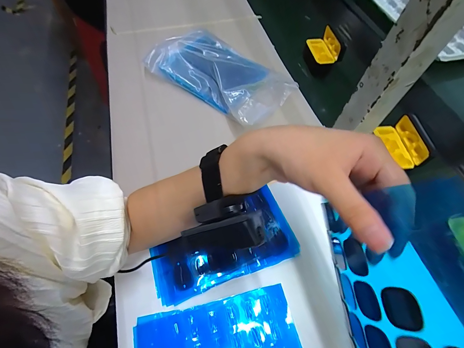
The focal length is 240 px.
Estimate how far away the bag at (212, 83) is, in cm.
47.5
